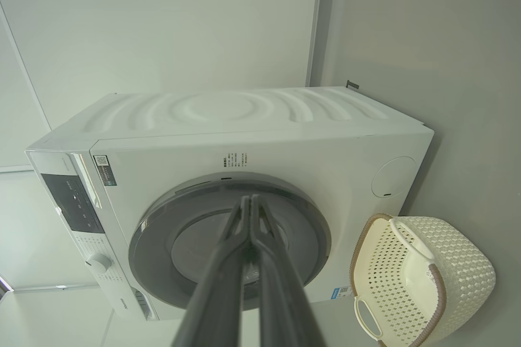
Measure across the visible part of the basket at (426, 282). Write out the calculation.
True size ≈ 30.4 cm
Edge pixels: (350, 278), (493, 287)
Size in pixels = √((493 − 350)² + (287 − 278)²) = 143 px
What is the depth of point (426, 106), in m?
0.537
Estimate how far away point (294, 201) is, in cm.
47.1
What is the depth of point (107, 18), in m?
0.822
